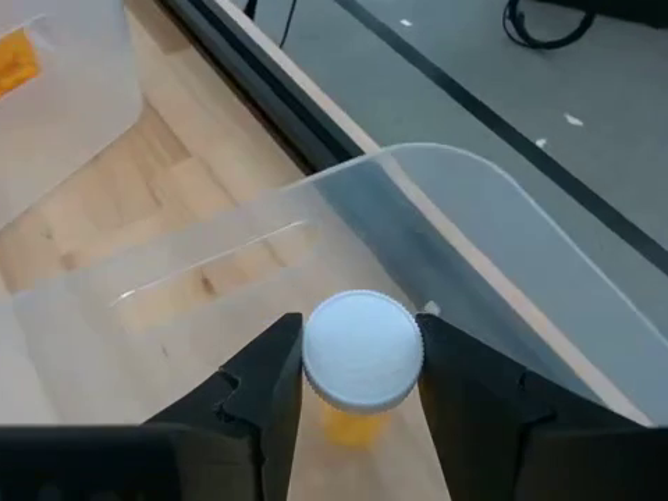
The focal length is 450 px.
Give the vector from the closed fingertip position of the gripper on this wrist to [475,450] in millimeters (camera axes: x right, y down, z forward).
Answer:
(16, 14, -34)

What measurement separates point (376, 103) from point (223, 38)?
1.250 meters

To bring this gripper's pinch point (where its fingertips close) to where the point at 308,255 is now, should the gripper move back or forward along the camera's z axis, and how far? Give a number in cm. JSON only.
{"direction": "forward", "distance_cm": 7.4}

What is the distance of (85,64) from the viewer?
0.174 meters

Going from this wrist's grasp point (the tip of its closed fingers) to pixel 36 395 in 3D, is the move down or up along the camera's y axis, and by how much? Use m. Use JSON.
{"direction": "down", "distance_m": 0.030}

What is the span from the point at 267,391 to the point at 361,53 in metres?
1.644

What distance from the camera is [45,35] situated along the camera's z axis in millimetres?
150

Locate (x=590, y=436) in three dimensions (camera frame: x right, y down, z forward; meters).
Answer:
(0.027, 0.020, 0.048)

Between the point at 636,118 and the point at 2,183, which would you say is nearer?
the point at 2,183

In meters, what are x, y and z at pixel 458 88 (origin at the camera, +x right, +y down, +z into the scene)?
(0.398, -0.520, 1.462)

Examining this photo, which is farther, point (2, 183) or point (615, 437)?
point (2, 183)

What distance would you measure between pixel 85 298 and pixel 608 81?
1.764 meters

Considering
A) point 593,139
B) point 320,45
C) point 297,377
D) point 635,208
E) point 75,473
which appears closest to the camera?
point 75,473

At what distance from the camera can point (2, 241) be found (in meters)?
0.180

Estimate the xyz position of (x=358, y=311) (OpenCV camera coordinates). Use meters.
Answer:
(0.005, 0.013, 0.096)

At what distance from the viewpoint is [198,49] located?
25.0cm

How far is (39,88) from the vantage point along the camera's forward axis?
6.37 inches

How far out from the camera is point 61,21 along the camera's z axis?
0.155 meters

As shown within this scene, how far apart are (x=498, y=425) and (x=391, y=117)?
1393 millimetres

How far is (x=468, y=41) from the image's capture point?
160.9 cm

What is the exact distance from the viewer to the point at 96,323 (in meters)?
0.163

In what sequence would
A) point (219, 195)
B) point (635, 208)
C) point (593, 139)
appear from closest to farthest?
point (219, 195) → point (635, 208) → point (593, 139)

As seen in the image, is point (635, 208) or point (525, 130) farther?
point (525, 130)

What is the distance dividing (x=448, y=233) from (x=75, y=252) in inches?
5.95

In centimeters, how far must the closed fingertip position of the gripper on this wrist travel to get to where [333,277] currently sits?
7.0

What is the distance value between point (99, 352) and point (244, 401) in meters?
0.118

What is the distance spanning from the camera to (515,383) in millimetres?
71
